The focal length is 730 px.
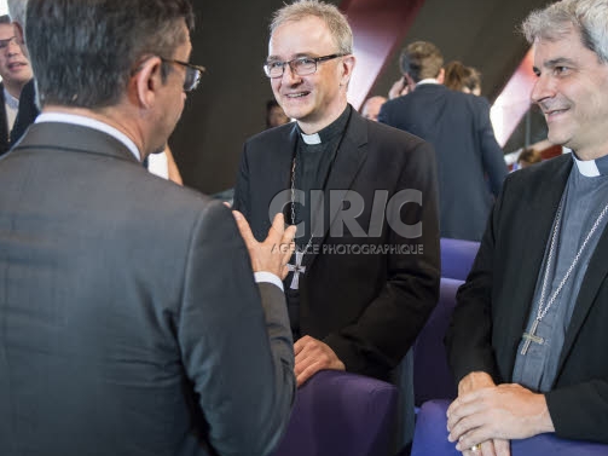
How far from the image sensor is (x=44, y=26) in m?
1.15

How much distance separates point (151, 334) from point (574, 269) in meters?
1.04

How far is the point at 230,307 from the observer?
3.64 feet

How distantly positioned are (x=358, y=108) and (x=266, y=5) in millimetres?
2684

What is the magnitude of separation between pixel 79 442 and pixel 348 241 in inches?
51.1

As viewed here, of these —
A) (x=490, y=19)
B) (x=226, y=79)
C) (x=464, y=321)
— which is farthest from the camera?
(x=490, y=19)

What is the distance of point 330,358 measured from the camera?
203cm

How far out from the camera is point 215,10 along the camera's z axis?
312 inches

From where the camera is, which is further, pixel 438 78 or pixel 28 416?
pixel 438 78

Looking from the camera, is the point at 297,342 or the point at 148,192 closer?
the point at 148,192

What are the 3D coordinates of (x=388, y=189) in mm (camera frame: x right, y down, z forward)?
(268, -123, 2316)

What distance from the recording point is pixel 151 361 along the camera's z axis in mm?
1100

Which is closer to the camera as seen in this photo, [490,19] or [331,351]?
[331,351]

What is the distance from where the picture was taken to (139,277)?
107cm

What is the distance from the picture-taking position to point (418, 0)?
9783 millimetres

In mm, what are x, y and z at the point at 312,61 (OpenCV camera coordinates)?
(28, -534, 2347)

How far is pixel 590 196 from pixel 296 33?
3.59 feet

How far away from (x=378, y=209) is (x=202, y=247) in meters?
1.29

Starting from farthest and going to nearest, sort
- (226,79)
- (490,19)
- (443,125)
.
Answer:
(490,19), (226,79), (443,125)

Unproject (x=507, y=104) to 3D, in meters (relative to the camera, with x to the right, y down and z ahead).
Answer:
(3.64, -2.21, 12.96)

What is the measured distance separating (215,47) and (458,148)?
183 inches

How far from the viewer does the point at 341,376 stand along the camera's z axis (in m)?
1.75

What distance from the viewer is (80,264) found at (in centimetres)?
108
